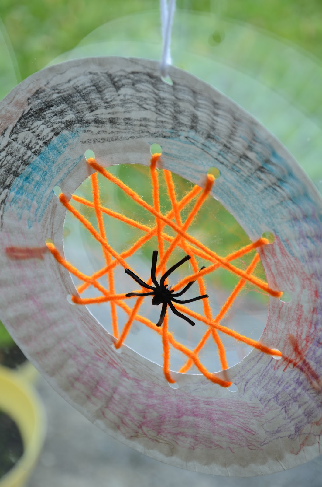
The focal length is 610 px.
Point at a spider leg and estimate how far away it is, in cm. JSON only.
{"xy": [190, 300], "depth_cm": 31.1}
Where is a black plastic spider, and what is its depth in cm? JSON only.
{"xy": [163, 289], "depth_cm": 31.6}
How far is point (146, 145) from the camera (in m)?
0.29
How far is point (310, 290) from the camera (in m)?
0.28
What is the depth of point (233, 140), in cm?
26.2
